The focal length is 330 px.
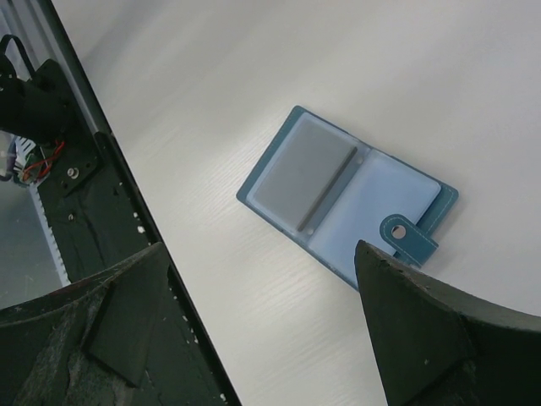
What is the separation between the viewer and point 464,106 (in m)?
0.257

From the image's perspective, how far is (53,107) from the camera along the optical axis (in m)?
0.391

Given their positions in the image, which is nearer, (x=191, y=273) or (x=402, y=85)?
(x=402, y=85)

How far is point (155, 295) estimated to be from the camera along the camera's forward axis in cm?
13.0

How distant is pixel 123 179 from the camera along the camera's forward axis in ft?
1.244

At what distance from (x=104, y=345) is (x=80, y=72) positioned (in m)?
0.465

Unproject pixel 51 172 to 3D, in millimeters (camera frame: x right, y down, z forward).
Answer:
(-274, -42, 411)

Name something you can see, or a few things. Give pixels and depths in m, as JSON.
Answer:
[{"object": "card holder", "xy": [347, 194], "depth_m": 0.271}]

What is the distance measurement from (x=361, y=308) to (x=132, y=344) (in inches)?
7.75

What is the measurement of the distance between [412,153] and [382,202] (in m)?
0.048

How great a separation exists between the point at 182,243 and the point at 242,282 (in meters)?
0.078

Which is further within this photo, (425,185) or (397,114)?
(397,114)

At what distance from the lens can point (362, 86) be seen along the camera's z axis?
290 mm

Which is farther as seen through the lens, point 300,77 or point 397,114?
point 300,77

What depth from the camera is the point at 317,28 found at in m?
0.316

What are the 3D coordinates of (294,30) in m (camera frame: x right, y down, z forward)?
(0.024, -0.174, 0.325)

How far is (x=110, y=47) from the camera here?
421mm

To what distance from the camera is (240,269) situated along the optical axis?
0.306m
